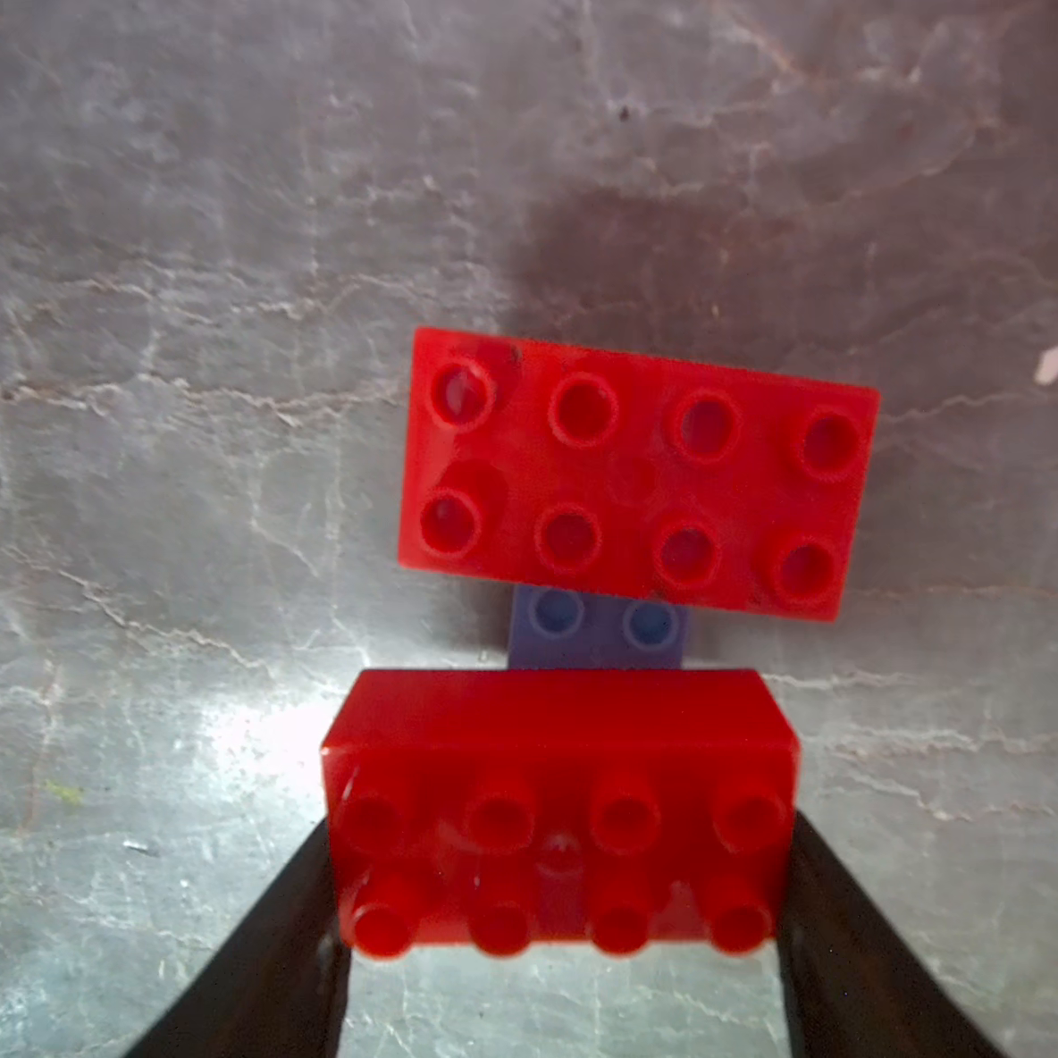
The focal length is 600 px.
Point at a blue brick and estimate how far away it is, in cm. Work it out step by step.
Pixel: (572, 631)
Opposite edges: (511, 626), (685, 642)
Span in pixels = √((685 − 511)² + (642 − 626)²) = 175 px
True span ≈ 3.0 cm
Depth = focal length × true span / span in pixels = 600 × 3.0 / 175 = 10.3 cm
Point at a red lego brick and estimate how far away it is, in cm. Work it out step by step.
Pixel: (602, 471)
Opposite edges: (407, 446), (859, 506)
Span in pixels = √((859 − 407)² + (506 − 446)²) = 456 px
True span ≈ 6.1 cm
Depth = focal length × true span / span in pixels = 600 × 6.1 / 456 = 8.0 cm
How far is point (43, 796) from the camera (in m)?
0.136
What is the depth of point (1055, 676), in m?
0.127
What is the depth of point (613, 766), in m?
0.081
